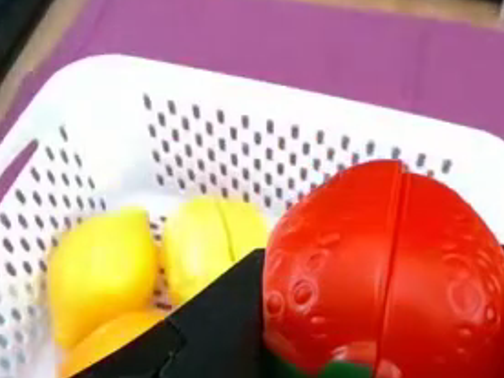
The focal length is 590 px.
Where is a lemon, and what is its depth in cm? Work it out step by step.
Position in the image: (103, 258)
Edge pixels: (48, 290), (158, 264)
Apparent size = √((158 − 48)² + (290 − 264)²) = 113 px
Physical size ≈ 4.2 cm
Depth = focal length × physical size ÷ apparent size = 590 × 4.2 ÷ 113 = 21.9 cm
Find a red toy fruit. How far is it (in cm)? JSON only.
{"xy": [391, 309], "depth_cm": 7.6}
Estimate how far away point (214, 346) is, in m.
0.069
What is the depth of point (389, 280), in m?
0.077
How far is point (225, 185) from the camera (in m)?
0.278
